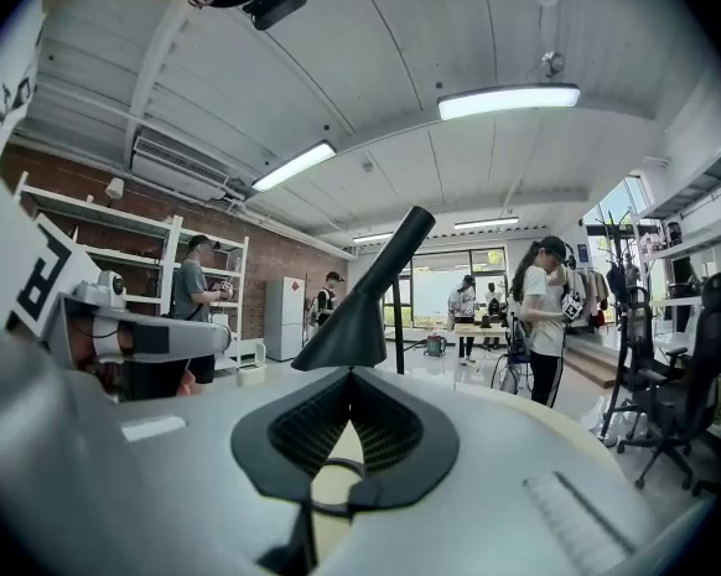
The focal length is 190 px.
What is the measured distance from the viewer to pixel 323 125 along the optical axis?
1348mm

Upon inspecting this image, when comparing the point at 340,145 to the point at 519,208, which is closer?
the point at 340,145

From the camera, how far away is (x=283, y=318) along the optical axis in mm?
2707

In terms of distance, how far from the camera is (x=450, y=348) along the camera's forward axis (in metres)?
3.694

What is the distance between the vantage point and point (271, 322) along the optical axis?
2795 mm

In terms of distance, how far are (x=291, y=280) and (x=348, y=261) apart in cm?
255.1

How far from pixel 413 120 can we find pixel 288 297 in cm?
274.3

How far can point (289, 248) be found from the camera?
11.476ft

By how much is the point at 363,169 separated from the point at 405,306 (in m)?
3.517

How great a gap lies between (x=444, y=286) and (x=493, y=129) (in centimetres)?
351.0

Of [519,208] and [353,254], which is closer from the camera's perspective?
[519,208]

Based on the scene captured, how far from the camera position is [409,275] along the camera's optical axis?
4750 mm

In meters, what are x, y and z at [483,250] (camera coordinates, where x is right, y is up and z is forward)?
(2.888, 0.837, 3.897)

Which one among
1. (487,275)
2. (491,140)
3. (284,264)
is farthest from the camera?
(487,275)

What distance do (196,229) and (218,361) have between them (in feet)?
5.916

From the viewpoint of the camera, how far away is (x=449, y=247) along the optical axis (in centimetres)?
423.4

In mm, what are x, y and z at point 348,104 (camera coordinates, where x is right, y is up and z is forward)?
(-82, 1503, 1139)

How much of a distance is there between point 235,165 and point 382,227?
292.2 cm

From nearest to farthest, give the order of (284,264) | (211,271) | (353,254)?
(211,271) → (284,264) → (353,254)

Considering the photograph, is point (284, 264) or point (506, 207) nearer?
point (506, 207)

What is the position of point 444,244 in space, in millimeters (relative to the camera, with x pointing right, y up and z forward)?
(2009, 1021, 4209)

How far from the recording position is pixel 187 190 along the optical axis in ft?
5.435

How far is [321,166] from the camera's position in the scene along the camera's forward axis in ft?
6.368
